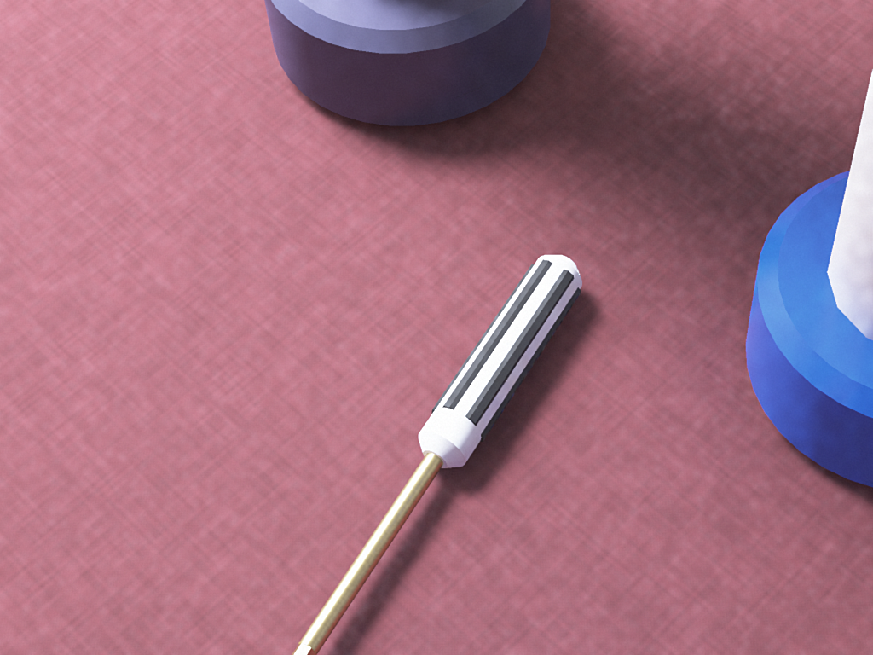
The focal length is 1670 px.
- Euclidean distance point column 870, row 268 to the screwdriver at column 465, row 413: 9.4 centimetres
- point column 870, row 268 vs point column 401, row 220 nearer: point column 870, row 268
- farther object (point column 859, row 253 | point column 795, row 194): point column 795, row 194
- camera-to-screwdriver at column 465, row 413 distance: 37.4 centimetres
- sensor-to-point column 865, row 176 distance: 32.3 centimetres
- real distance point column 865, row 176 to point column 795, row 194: 9.6 centimetres
